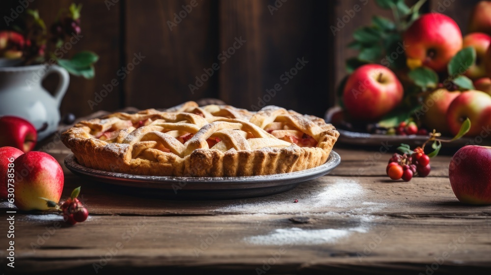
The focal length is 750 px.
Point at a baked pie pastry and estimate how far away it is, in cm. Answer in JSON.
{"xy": [203, 141], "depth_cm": 77.8}
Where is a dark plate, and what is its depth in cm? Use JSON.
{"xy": [202, 184], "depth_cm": 72.2}
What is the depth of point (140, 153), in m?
0.78
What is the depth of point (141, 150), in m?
0.77
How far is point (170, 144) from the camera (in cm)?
77.6
